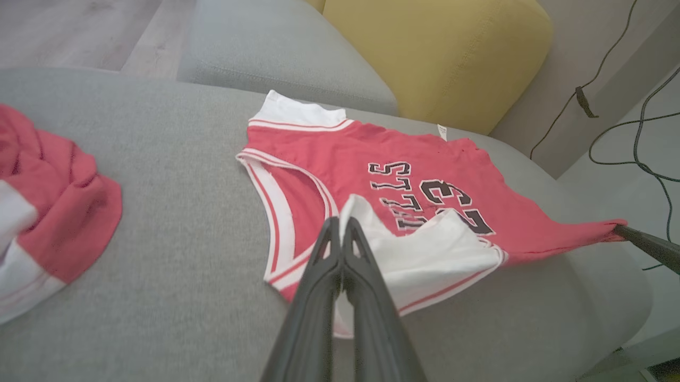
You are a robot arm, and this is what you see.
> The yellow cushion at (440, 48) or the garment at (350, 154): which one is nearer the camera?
garment
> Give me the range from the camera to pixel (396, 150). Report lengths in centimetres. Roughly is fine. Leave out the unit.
40
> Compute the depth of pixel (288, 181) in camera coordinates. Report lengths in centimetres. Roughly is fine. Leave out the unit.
28
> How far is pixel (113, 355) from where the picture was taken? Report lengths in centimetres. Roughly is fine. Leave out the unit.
15
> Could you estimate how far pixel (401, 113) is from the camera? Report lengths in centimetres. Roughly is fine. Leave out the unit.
82
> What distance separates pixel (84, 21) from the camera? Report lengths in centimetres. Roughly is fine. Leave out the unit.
117
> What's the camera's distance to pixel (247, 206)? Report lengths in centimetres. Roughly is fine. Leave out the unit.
24
